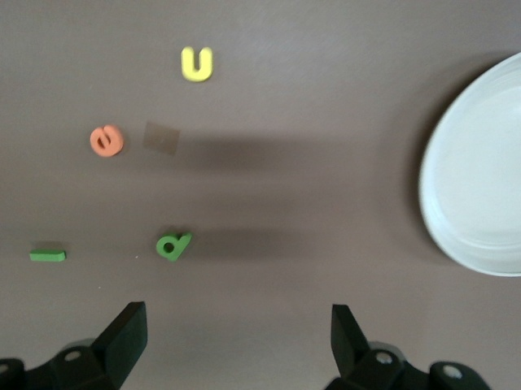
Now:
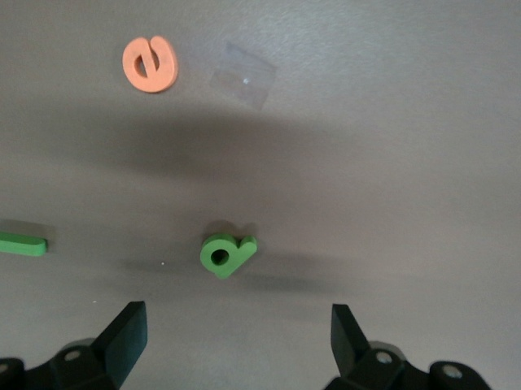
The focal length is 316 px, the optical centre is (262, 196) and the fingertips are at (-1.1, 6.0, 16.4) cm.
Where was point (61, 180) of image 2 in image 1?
[67, 213]
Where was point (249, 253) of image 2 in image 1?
[186, 242]
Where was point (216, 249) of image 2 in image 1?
[165, 243]
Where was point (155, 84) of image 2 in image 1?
[109, 151]
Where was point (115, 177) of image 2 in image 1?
[97, 206]
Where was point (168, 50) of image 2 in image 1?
[114, 132]
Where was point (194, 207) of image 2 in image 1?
[148, 218]
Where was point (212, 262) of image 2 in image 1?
[164, 251]
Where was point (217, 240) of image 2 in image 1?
[164, 237]
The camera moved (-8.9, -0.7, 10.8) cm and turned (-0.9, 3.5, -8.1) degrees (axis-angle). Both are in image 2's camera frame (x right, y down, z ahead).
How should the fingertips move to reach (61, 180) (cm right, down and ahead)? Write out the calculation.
Same point in image 1: (67, 213)
Lens distortion: small, but the parallax is too slight for a reliable depth
Depth by eye: about 17.9 cm
Right of the camera = (x - centre x) * depth / focal length = (61 - 262) * 17.9 / 316 = -11.4 cm
Down from the camera = (y - centre y) * depth / focal length = (180 - 196) * 17.9 / 316 = -0.9 cm
From the fingertips = (right, down, depth) - fingertips = (-11.4, -0.9, 17.9) - (-1.1, 6.0, 16.4) = (-10.3, -6.9, 1.5) cm
Between the fingers? no
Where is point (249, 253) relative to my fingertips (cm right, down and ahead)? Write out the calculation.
Same point in image 1: (186, 242)
Lens distortion: small
Without the rotation = (186, 242) rotated by (0.9, -3.5, 8.1) degrees = (160, 225)
Parallax in x = 160 - 249 = -89 px
Pixels from centre = 160 - 262 = -102 px
Depth = (focal length * move right - pixels from centre * move ahead) / parallax = (316 * (-8.9) - (-102) * 10.8) / (-89) = (-2812.4 - (-1101.6)) / (-89) = -1710.8 / (-89) = 19.2 cm
Right of the camera = (x - centre x) * depth / focal length = (249 - 262) * 19.2 / 316 = -0.8 cm
Down from the camera = (y - centre y) * depth / focal length = (253 - 196) * 19.2 / 316 = 3.5 cm
From the fingertips = (right, down, depth) - fingertips = (-0.8, 3.5, 19.2) - (-1.1, 6.0, 16.4) = (0.3, -2.5, 2.8) cm
Between the fingers? no
